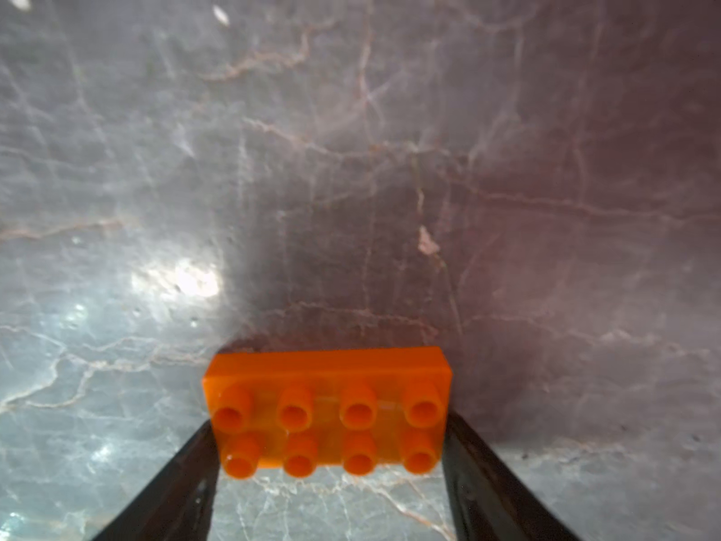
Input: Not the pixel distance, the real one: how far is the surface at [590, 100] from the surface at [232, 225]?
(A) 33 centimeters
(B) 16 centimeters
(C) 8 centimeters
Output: (C) 8 centimeters
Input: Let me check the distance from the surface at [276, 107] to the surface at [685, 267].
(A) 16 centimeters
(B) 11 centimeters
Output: (B) 11 centimeters
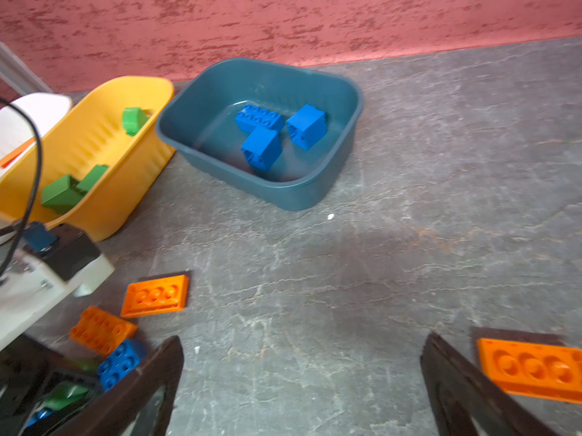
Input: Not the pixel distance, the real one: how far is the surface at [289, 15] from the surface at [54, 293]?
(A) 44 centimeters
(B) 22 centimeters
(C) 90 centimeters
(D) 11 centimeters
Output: (A) 44 centimeters
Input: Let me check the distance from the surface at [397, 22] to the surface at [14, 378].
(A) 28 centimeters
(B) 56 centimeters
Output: (B) 56 centimeters
